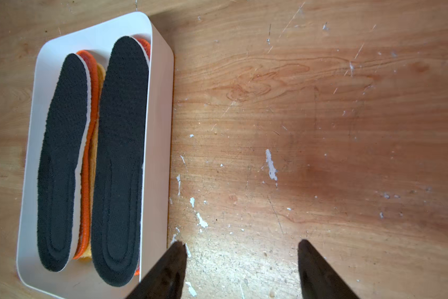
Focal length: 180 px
1. Camera-to-storage box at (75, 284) range?
197 mm
2. State the distance between the gripper fingertips and the black insole at (121, 124).
177 mm
3. by how far is the storage box above or below the gripper axis in the wrist cam image
126 mm down
